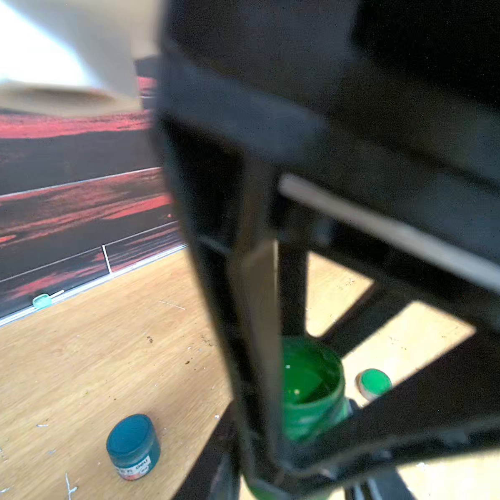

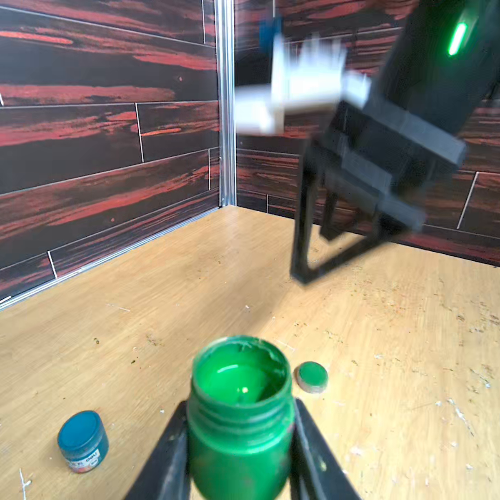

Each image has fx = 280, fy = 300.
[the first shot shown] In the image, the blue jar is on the left.
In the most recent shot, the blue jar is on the left.
